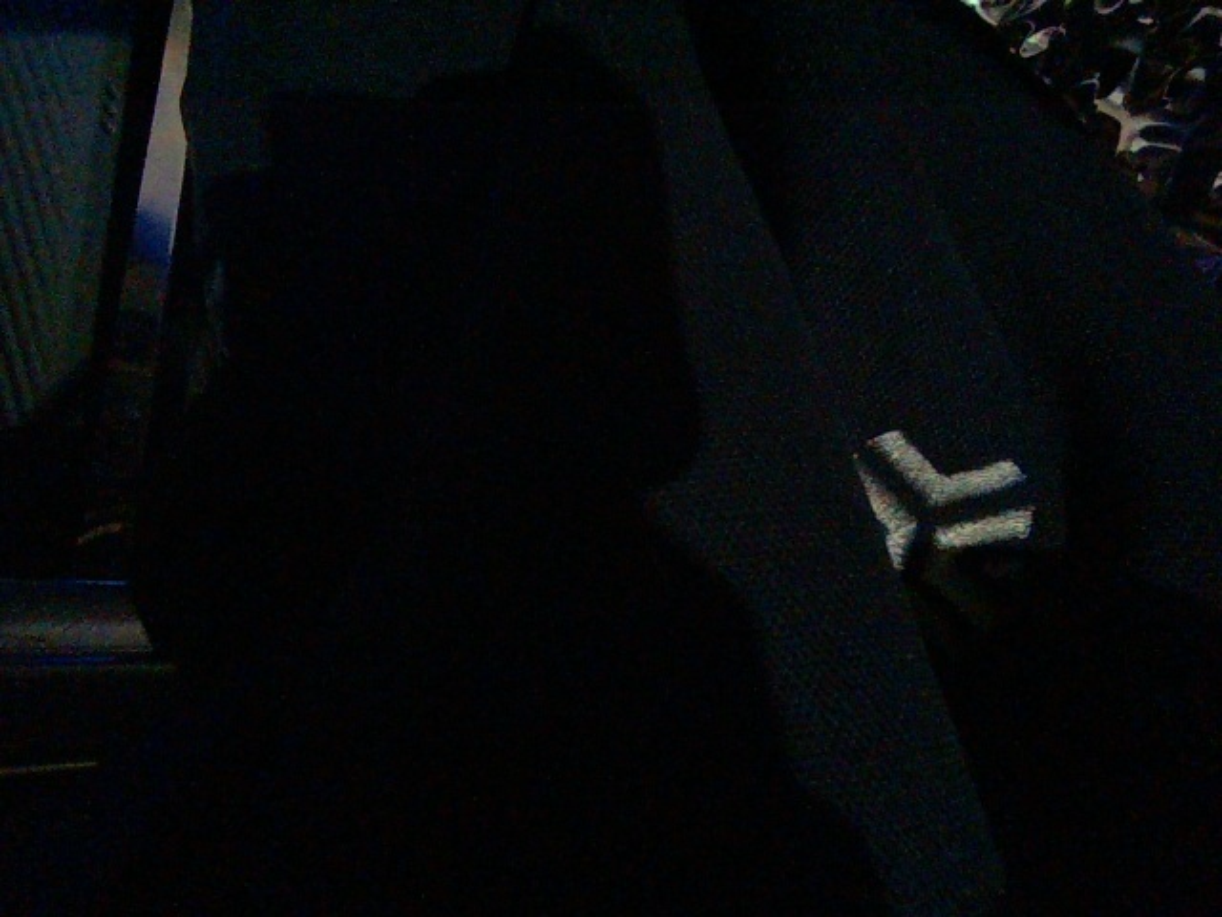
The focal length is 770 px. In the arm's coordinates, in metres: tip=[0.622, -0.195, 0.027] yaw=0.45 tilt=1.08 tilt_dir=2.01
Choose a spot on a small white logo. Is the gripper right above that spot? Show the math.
Small white logo: pixel (946, 512)
Spot straight below the gripper: (687, 607)
Offset right in the picture ≈ 0.027 m
Offset up in the picture ≈ 0.004 m
Picture right, in the arm's axes = (cos(yaw), sin(yaw)) = (cos(0.45), sin(0.45)) = (0.900, 0.435)
Picture up, in the arm's axes = (-sin(yaw), cos(yaw)) = (-0.435, 0.900)
Move = offset right × picture right + offset up × picture up = 0.027 × (0.900, 0.435) + 0.004 × (-0.435, 0.900) = (0.023, 0.015) m
Goal = tip + move = (0.622, -0.195) + (0.023, 0.015) = (0.645, -0.180) m
Length of the move = √(0.023² + 0.015²) = 0.027 m
Lined up (within 0.02 m)? 0.027 ≥ 0.02, so no
